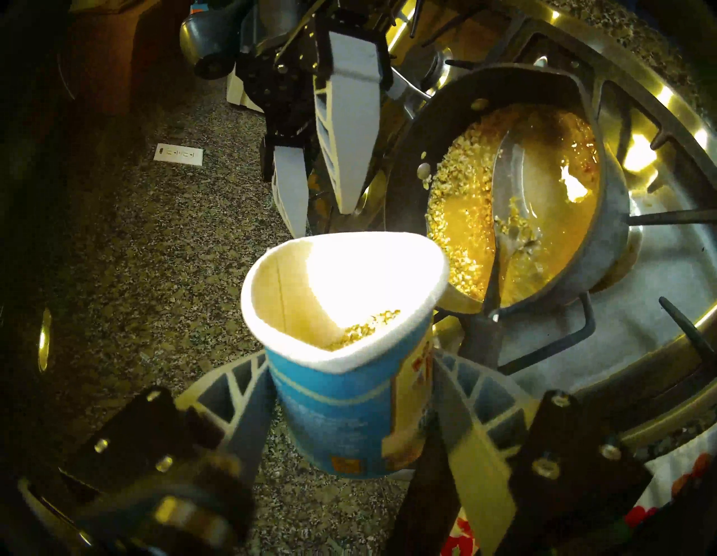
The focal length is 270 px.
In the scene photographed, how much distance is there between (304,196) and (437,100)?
11.9 cm

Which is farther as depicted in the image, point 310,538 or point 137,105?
point 137,105

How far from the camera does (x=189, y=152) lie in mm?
619

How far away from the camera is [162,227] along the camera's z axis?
48.2 centimetres

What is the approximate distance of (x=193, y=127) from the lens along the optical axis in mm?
677

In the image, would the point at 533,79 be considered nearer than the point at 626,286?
Yes

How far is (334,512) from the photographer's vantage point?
35.9 cm

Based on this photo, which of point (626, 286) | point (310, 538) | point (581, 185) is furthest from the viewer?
point (310, 538)

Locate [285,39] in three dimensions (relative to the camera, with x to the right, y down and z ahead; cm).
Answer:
(-4.1, -13.5, 13.3)

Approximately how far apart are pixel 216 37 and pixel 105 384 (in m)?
0.431

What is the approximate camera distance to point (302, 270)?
134 millimetres

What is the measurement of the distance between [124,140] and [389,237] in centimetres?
77.1

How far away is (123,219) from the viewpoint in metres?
0.448

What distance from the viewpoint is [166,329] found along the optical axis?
1.291 ft

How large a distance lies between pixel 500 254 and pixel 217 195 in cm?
61.6

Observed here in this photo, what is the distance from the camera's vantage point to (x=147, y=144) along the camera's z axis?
1.865 feet

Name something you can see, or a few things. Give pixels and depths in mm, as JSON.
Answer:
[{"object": "blue label", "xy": [340, 407], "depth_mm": 73}]

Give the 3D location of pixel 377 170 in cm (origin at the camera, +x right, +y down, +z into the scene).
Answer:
(2.8, -15.6, 38.6)
